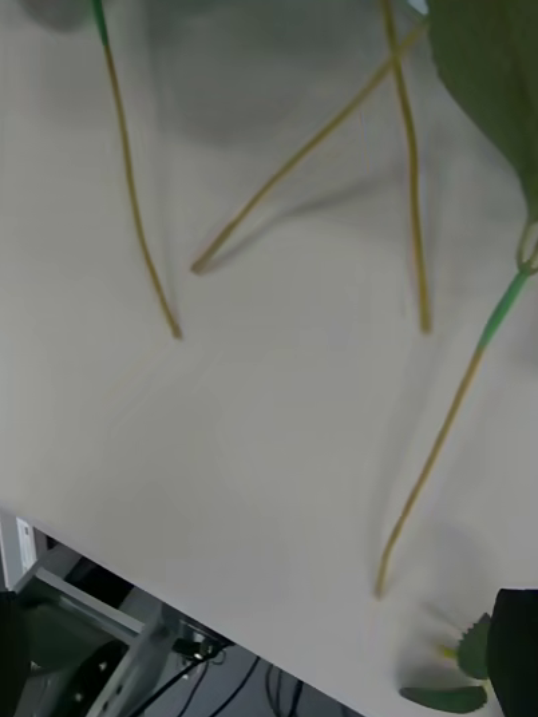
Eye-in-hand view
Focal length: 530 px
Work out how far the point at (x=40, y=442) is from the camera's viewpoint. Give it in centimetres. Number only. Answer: 35
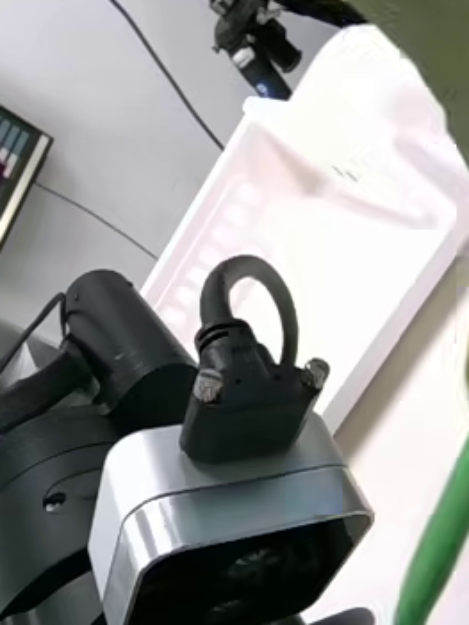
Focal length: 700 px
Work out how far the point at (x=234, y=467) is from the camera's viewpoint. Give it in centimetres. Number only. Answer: 11
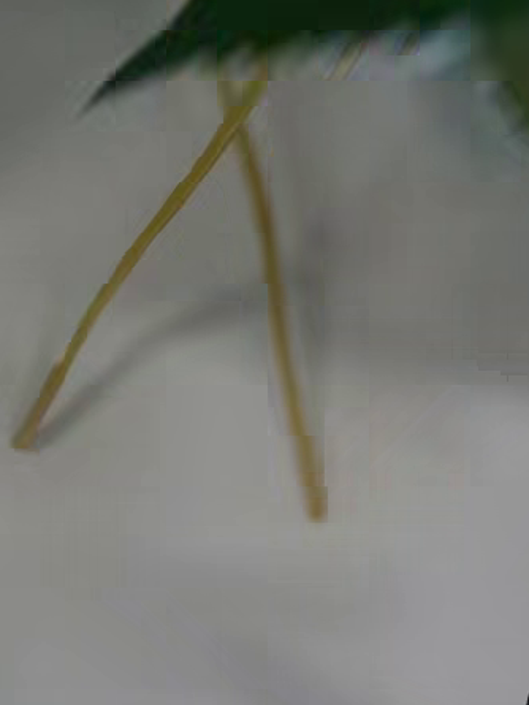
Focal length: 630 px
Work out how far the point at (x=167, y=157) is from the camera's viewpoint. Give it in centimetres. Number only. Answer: 15
